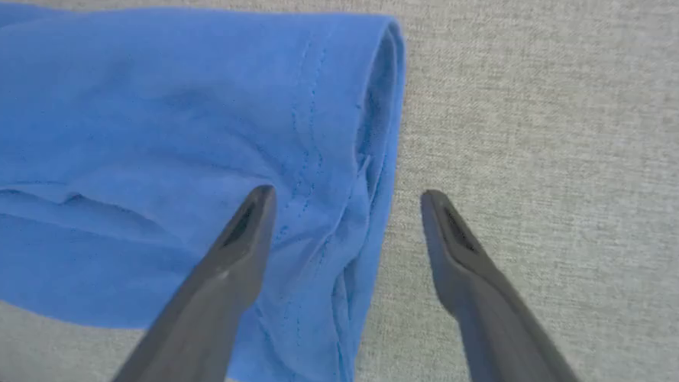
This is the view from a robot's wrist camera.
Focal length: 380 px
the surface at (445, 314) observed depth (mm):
137
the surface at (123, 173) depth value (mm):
133
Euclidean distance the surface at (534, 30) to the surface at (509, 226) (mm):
65
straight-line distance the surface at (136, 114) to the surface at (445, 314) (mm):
129
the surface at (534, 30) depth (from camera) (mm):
119
